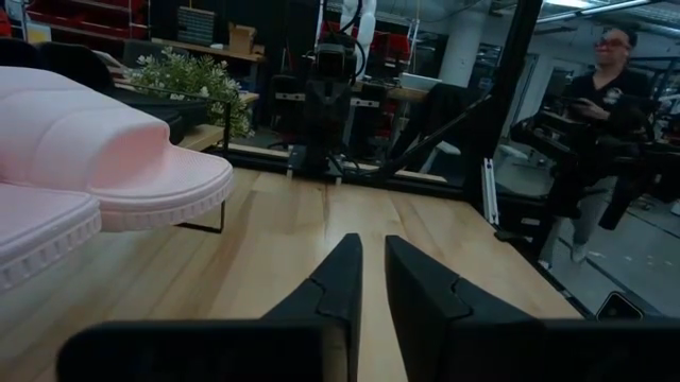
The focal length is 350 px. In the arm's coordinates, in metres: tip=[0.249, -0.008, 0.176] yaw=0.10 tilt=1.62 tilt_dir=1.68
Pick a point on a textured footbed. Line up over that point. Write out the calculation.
Textured footbed: pixel (50, 222)
Going straight down, the gripper lands: below the image
Error right in the image ≈ -0.112 m
Error up in the image ≈ 0.013 m
Image right, in the arm's axes = (cos(yaw), sin(yaw)) = (cos(0.10), sin(0.10)) = (0.995, 0.100)
Image up, in the arm's axes = (-sin(yaw), cos(yaw)) = (-0.100, 0.995)
Move = error right × image right + error up × image up = -0.112 × (0.995, 0.100) + 0.013 × (-0.100, 0.995) = (-0.113, 0.002) m
Target = tip + move = (0.249, -0.008) + (-0.113, 0.002) = (0.136, -0.006) m
Distance to move = √((-0.113)² + 0.002²) = 0.113 m
Already lined up (within 0.02 m)? 0.113 ≥ 0.02, so no
